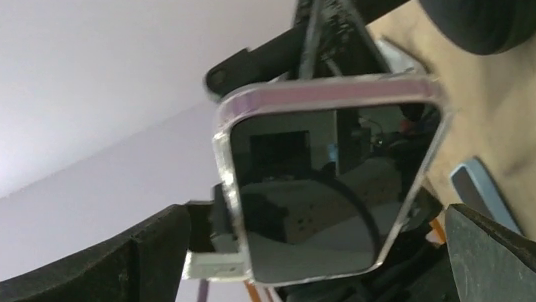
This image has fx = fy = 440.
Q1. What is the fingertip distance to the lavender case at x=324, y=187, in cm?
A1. 1.4

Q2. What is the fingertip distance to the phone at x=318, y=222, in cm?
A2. 3.2

